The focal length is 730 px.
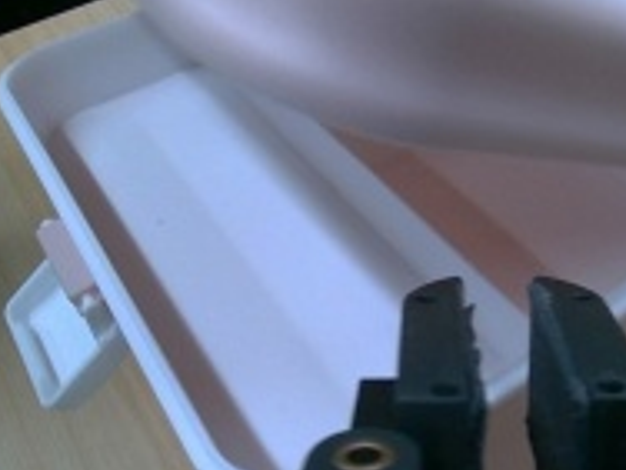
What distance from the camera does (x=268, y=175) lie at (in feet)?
0.831

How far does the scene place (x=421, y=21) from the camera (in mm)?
97

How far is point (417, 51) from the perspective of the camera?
99mm

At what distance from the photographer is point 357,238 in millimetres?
225

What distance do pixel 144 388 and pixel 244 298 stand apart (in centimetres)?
13.8

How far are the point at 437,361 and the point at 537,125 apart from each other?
0.053 metres

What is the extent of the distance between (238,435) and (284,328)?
0.114 ft

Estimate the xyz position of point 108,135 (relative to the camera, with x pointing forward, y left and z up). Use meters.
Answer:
(0.284, 0.073, 0.036)

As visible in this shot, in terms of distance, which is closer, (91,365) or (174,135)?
(91,365)

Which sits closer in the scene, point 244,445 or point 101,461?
point 244,445

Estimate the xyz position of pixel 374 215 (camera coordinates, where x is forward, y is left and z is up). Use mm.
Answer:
(230, -20, 6)

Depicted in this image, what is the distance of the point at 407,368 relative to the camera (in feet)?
0.256

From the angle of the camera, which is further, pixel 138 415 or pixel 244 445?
pixel 138 415

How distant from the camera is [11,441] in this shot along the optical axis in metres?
0.327

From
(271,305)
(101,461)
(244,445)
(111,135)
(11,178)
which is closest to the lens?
(244,445)

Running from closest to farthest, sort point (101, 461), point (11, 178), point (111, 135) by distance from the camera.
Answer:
point (111, 135)
point (101, 461)
point (11, 178)

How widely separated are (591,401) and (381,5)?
0.189 feet

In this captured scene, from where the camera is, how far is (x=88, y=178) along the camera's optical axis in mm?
268

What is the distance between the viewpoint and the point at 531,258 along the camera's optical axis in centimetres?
20.8

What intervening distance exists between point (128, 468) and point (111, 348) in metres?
0.112

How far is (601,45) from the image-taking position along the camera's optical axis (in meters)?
0.112

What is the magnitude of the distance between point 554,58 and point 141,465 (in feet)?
0.836

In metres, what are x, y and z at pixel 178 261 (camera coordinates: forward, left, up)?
(0.231, 0.040, -0.009)
